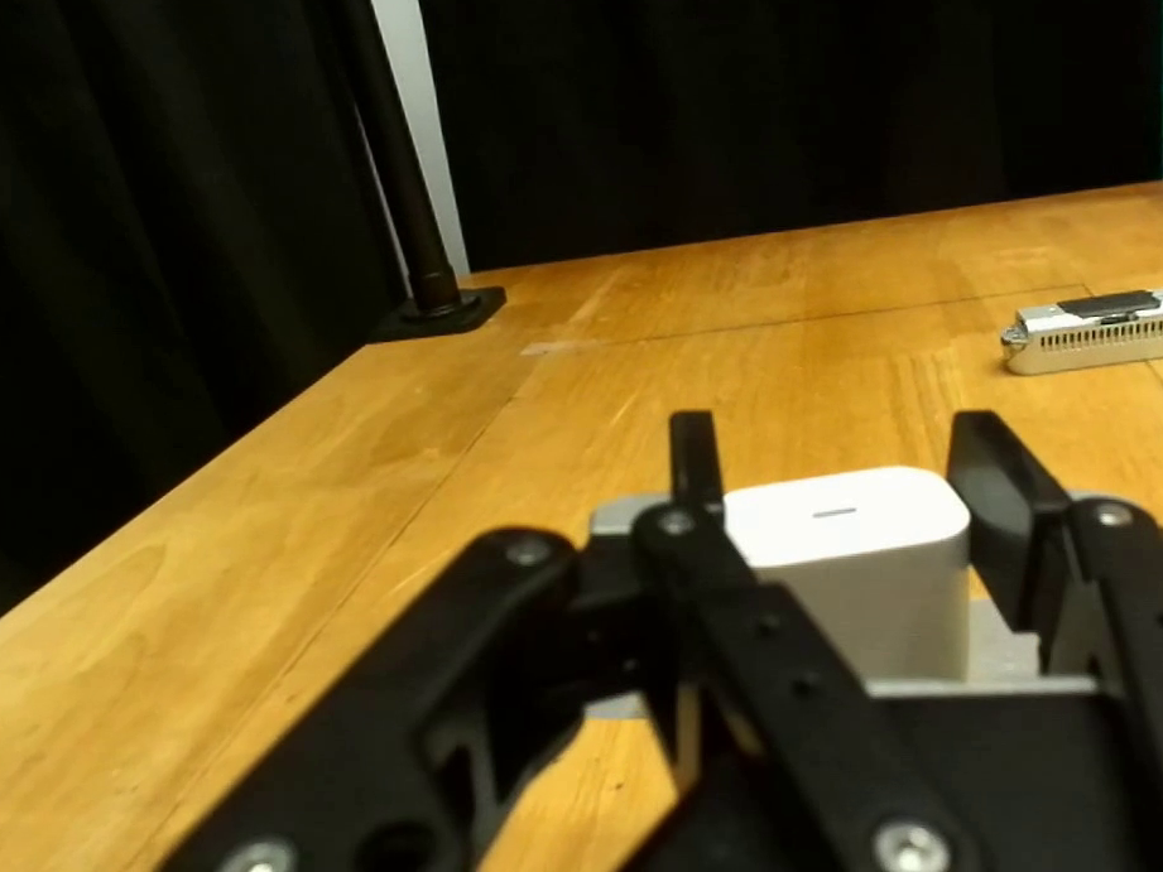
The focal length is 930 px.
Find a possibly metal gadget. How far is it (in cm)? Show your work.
Position in the image: (1099, 331)
Opposite edges: (1105, 296), (1114, 362)
Apparent size = √((1114 - 1105)² + (362 - 296)²) = 67 px
Physical size ≈ 3.0 cm
Distance = focal length · physical size / apparent size = 930 · 3.0 / 67 = 41.6 cm
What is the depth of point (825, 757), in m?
0.075
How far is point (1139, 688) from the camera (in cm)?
8.4
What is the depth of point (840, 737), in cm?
7.7
